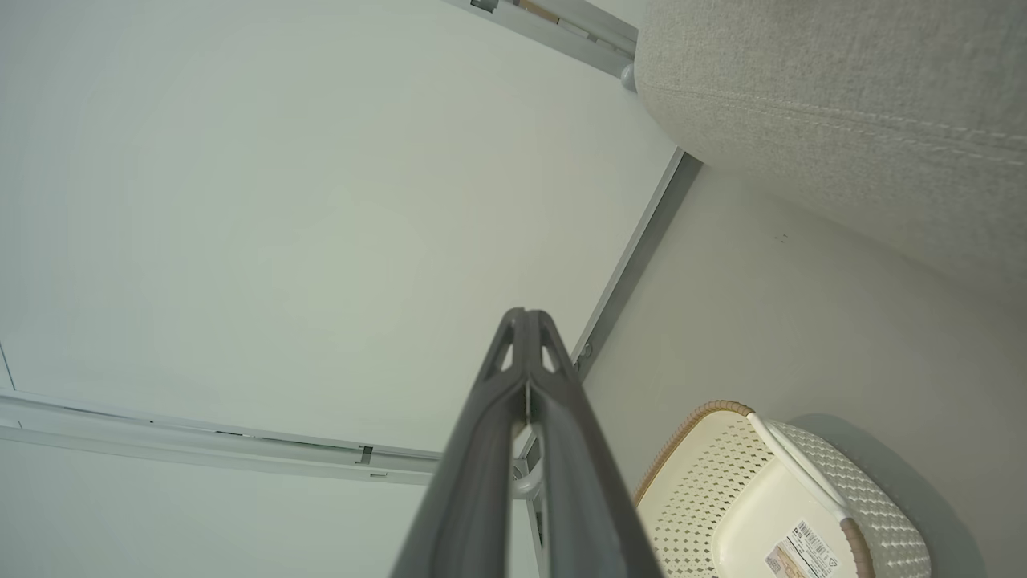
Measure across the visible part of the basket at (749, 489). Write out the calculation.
True size ~ 24.5 cm
Edges: (638, 489), (880, 489)
Size in pixels = 880 - 638 = 242 px
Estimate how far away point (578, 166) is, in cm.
72.3
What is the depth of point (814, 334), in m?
0.485
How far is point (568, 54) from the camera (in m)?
0.634
